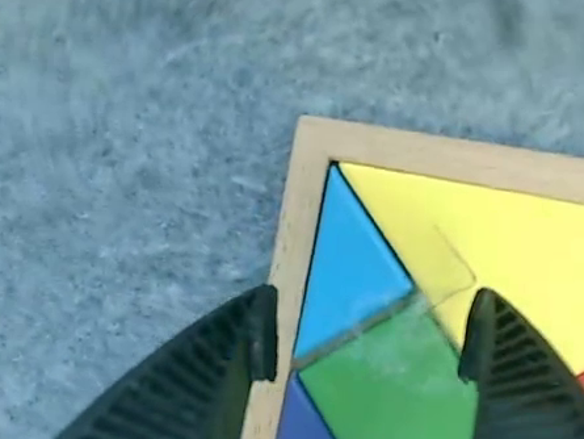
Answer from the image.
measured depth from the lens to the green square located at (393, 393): 14.0 centimetres
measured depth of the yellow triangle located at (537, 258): 13.0 centimetres
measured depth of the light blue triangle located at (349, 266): 14.2 centimetres
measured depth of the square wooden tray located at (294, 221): 14.7 centimetres
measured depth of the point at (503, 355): 10.3 centimetres
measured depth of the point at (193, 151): 16.1 centimetres
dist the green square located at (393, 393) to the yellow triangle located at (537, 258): 4.5 centimetres
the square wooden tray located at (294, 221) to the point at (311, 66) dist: 4.0 centimetres
